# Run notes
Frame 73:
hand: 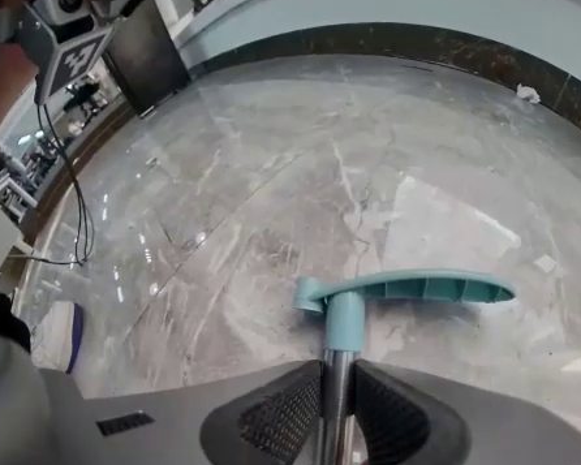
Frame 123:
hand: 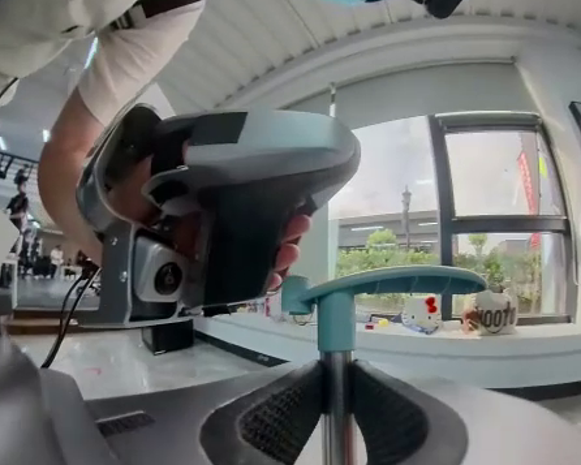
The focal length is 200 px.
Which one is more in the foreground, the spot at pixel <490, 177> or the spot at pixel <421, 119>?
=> spot at pixel <490, 177>
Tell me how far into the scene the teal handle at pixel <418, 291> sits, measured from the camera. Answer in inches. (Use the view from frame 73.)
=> 3.4
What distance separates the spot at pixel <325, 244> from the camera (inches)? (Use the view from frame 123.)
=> 64.7
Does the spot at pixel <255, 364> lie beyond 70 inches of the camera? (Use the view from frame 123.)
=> No
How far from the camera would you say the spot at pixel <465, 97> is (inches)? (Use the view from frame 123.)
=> 42.2
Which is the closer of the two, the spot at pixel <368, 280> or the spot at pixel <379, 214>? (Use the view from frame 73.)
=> spot at pixel <368, 280>
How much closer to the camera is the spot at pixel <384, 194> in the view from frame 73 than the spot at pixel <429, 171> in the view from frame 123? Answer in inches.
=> 43.7
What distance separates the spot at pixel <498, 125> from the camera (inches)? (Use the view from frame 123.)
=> 37.1
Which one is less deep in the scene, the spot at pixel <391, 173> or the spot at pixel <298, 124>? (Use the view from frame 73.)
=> spot at pixel <391, 173>
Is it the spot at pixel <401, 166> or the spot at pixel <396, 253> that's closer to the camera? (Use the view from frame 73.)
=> spot at pixel <396, 253>
